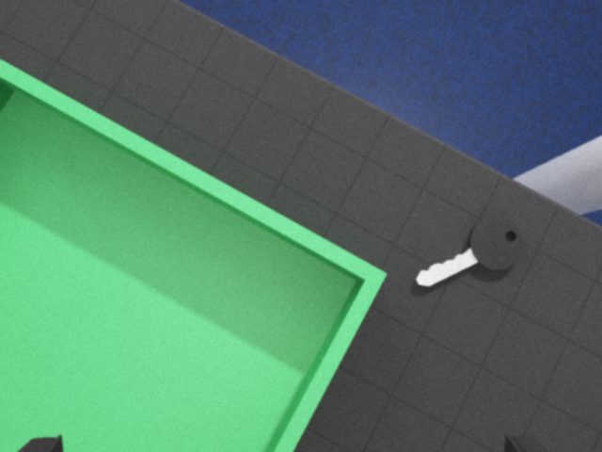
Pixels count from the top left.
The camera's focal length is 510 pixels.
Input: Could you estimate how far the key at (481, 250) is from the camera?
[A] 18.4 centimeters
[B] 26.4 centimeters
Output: A
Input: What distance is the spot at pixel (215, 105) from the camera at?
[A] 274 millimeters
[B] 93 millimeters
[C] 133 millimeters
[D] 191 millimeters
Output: D
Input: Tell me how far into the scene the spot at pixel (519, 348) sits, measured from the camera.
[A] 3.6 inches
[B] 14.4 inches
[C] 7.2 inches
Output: C
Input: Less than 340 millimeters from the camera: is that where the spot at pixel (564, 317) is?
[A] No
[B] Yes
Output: B
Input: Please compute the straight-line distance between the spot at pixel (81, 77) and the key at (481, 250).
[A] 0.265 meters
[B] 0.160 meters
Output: B
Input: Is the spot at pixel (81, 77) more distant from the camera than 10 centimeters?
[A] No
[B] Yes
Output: B
